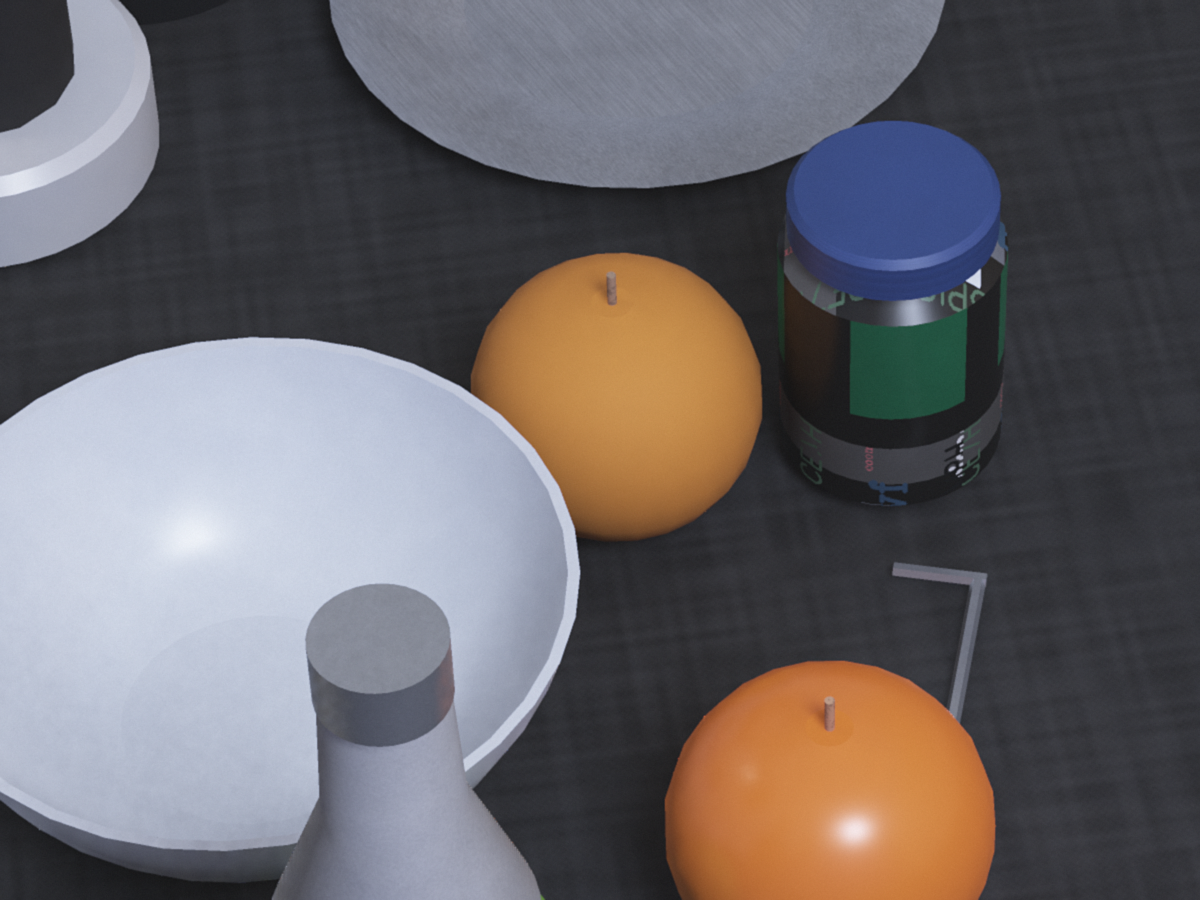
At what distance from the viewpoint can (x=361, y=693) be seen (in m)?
1.03

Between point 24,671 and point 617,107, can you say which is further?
point 617,107

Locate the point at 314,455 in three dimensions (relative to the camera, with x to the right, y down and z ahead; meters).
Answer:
(-0.076, 0.001, 1.355)

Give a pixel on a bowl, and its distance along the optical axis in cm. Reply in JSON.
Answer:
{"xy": [222, 577], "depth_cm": 135.7}

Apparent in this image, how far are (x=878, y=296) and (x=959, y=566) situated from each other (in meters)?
0.09

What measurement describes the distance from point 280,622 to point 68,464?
7.0 centimetres

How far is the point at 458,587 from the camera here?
133.7cm

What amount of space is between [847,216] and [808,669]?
0.14 m

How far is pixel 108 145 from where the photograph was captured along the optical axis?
4.716 ft

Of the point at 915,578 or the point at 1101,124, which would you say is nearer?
the point at 915,578

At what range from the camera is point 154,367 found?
4.408 feet

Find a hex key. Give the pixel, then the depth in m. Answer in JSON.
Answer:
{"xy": [967, 625], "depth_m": 1.341}

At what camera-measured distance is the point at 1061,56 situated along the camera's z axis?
1495mm

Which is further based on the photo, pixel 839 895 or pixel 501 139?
pixel 501 139

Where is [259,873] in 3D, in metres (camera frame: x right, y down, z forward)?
(-0.084, 0.104, 1.248)

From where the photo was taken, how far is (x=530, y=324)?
4.376 ft

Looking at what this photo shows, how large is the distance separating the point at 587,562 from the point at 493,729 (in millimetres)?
85

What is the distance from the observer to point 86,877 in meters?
1.30

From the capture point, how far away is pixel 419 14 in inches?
59.14
